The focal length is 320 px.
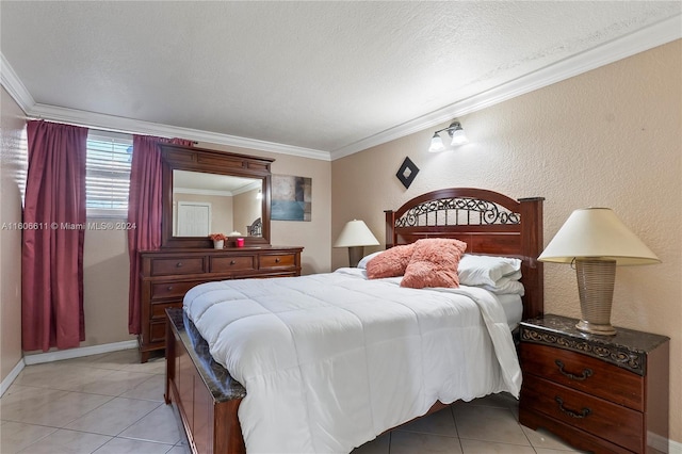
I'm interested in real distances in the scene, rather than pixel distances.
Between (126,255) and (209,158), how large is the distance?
137 centimetres

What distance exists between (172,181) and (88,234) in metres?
0.94

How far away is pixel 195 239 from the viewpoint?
365cm

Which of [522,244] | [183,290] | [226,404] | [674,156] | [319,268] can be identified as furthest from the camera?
[319,268]

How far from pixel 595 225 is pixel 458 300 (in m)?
0.83

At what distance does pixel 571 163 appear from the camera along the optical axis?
2.22 m

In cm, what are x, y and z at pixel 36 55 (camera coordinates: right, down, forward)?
(-205, -115, 216)

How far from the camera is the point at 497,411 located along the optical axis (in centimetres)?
220

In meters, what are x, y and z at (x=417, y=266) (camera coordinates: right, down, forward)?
(0.58, 0.30, 2.44)

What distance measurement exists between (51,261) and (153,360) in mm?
1313

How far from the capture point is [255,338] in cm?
126

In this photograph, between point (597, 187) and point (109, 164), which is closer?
point (597, 187)

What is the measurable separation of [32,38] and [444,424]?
351cm

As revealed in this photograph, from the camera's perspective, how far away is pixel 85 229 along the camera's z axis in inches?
126

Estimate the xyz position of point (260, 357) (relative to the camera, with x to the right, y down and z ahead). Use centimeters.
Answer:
(-31, 50, 122)

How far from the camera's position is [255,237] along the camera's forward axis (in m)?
4.09

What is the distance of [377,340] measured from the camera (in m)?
1.53

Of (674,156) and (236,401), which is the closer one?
(236,401)

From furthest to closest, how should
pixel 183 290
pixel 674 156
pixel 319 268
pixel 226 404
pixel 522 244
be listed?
pixel 319 268 → pixel 183 290 → pixel 522 244 → pixel 674 156 → pixel 226 404

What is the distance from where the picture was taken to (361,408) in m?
1.42

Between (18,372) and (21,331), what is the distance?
0.34m

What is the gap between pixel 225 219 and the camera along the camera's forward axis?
12.6ft

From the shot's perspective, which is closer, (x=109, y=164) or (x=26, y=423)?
(x=26, y=423)
